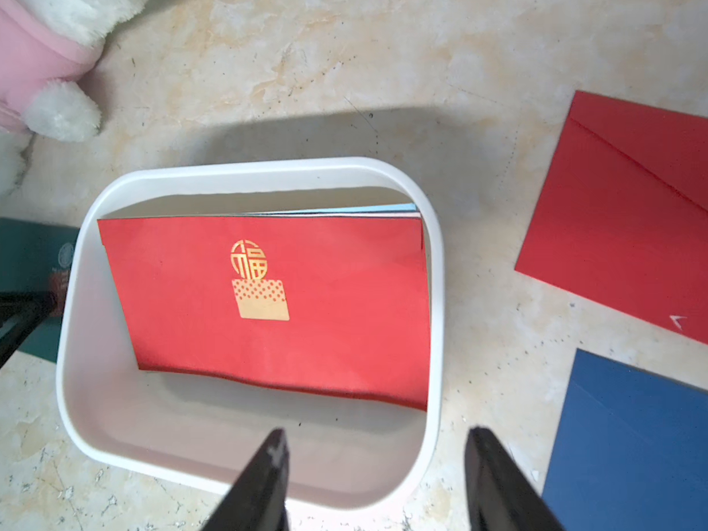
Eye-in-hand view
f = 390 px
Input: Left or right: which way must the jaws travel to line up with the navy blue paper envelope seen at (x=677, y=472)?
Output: Easy: right.
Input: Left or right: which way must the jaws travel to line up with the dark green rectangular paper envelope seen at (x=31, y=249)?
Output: Easy: left.
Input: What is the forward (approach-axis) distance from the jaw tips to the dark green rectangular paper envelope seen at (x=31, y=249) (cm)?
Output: Looks like 26.1 centimetres.
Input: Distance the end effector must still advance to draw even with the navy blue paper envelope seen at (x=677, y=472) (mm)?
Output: 61 millimetres.
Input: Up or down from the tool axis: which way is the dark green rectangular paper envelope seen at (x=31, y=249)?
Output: The gripper should go down.
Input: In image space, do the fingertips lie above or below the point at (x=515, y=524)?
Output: In the photo, the fingertips are above the point at (x=515, y=524).
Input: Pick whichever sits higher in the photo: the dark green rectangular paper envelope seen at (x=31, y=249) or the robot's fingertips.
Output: In the photo, the dark green rectangular paper envelope seen at (x=31, y=249) appears higher than the robot's fingertips.
